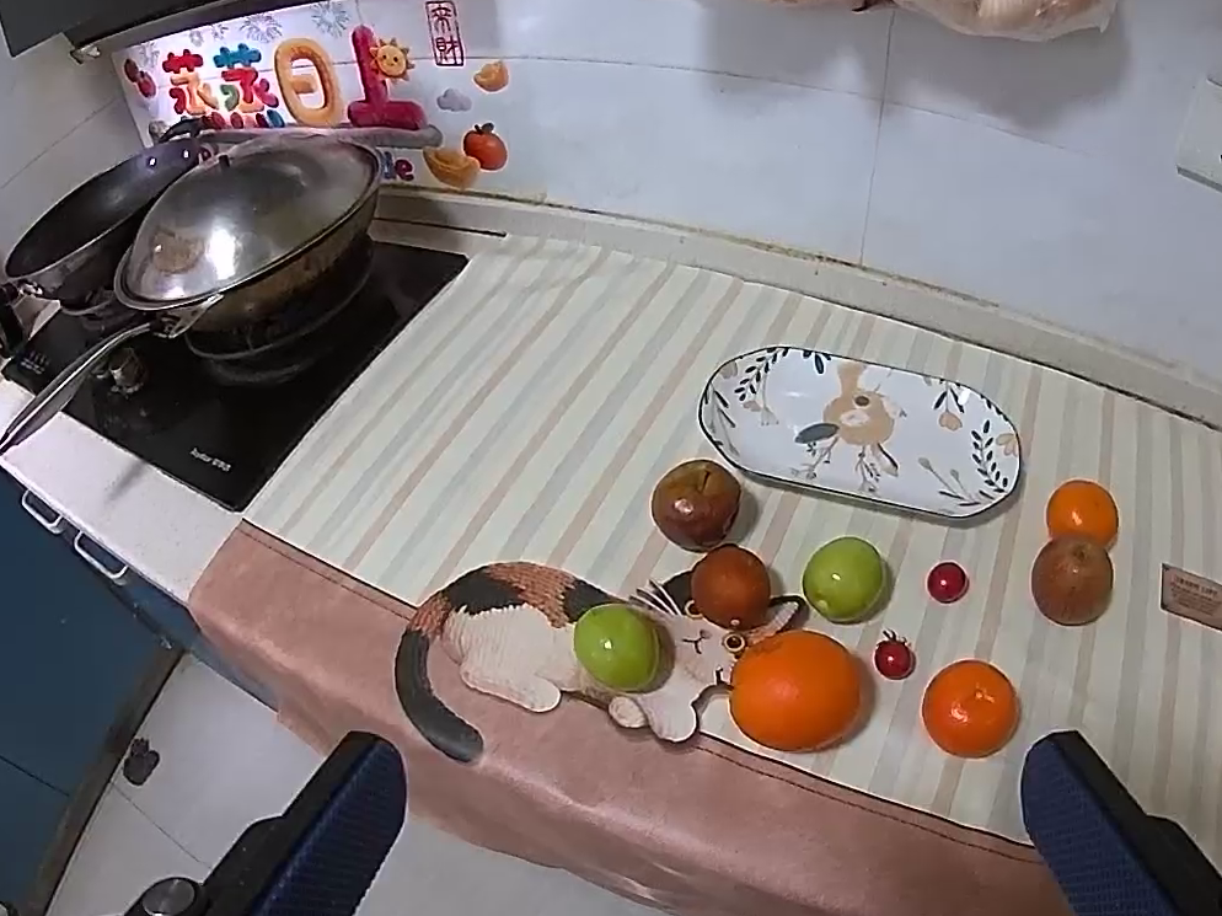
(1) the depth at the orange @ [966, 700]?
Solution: About 18.0 inches.
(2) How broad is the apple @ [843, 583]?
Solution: Approximately 2.4 inches.
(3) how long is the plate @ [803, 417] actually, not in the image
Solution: close to 11.1 inches
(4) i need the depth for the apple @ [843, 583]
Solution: About 20.2 inches.
